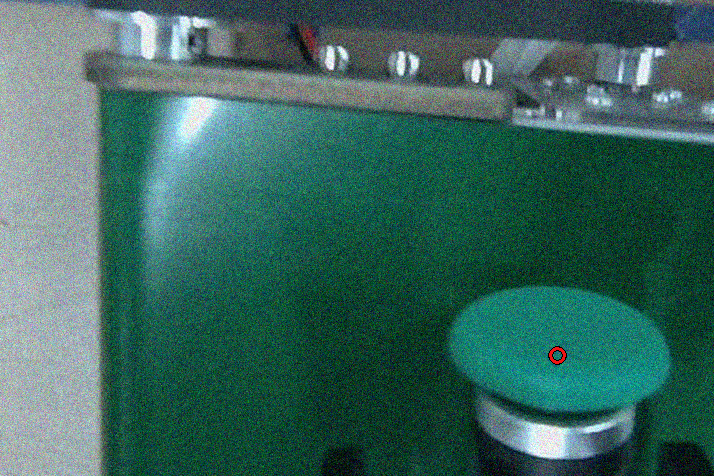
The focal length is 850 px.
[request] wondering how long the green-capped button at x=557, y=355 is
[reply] 4.0 cm, roughly.
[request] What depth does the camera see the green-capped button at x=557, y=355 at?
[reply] That's 14.9 cm.
